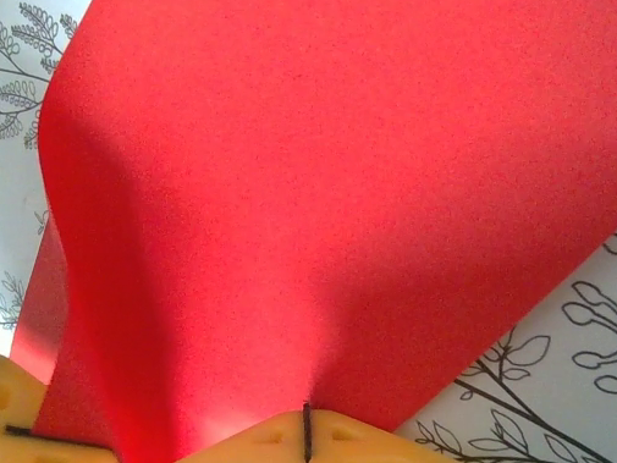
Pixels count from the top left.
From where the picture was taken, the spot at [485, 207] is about 7 cm away.
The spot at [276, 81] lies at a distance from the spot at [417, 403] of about 6 cm.
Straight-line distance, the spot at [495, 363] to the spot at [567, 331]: 1 cm.
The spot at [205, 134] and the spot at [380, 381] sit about 5 cm from each other.
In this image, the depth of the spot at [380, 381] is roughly 8 cm.
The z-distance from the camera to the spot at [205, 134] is 9 cm.
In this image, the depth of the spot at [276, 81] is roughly 8 cm.
